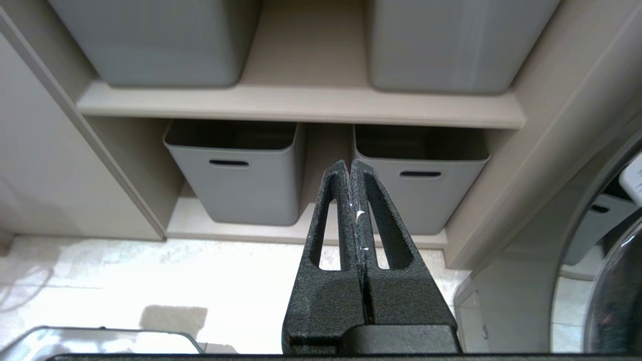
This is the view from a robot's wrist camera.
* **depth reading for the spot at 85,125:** 554 millimetres
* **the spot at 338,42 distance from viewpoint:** 655 millimetres
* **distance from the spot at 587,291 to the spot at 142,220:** 835 millimetres
